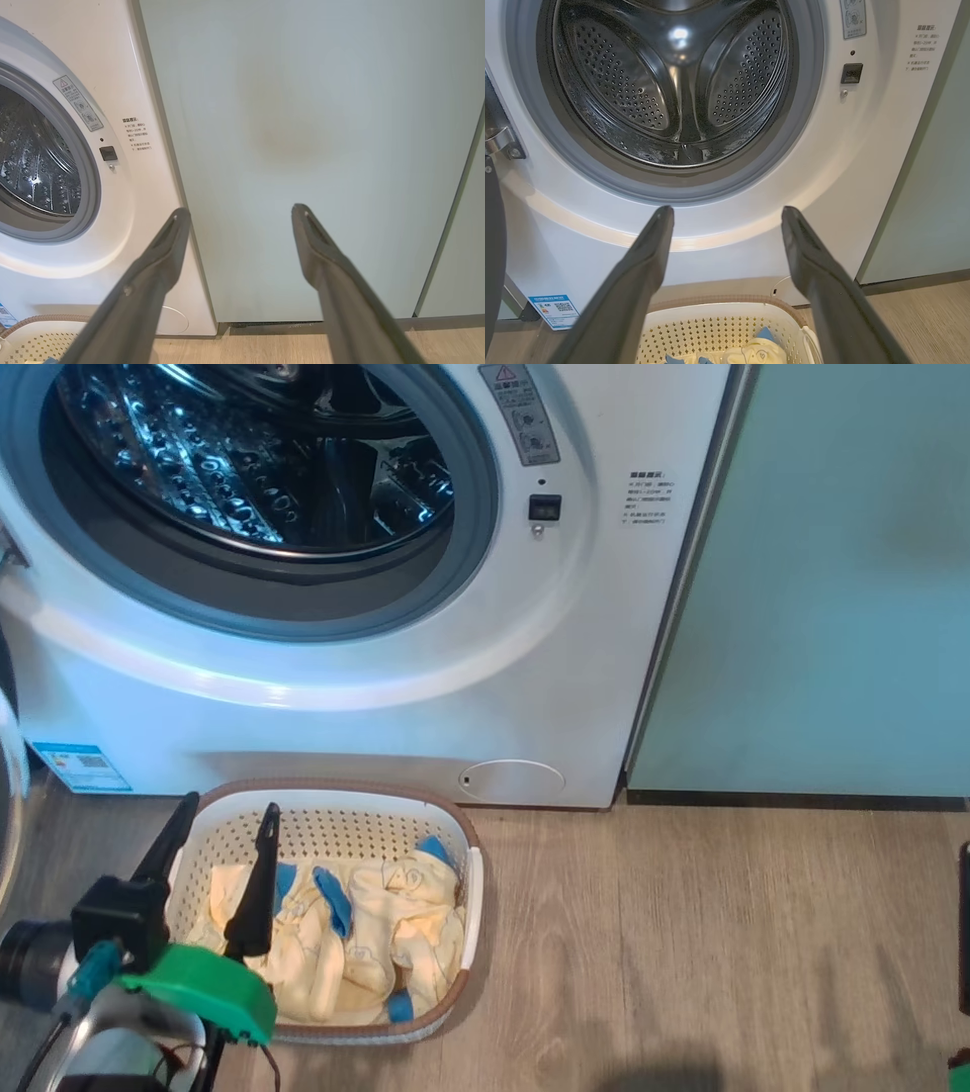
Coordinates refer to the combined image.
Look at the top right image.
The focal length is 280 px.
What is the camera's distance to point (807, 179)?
390 millimetres

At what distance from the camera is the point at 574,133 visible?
1.086 feet

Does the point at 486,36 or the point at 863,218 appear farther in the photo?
the point at 863,218

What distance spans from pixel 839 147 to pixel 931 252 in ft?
1.078

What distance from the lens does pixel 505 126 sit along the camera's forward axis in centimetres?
30.4

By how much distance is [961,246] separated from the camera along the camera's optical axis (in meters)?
0.514

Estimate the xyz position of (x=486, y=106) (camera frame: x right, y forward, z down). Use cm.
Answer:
(-25.7, 28.5, -8.1)

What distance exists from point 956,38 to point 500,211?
535 millimetres

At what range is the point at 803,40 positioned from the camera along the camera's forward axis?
282 mm

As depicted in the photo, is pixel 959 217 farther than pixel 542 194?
Yes

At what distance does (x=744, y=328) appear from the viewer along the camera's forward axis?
1.577 ft

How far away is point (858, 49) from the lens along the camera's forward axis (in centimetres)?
29.4

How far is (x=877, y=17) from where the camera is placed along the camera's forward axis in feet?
0.897

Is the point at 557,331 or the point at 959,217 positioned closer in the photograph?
the point at 959,217

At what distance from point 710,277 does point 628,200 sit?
0.202m

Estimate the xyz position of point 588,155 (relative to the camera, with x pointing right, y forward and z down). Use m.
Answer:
(-0.171, 0.341, -0.032)

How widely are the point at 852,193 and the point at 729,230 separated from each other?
0.623 feet
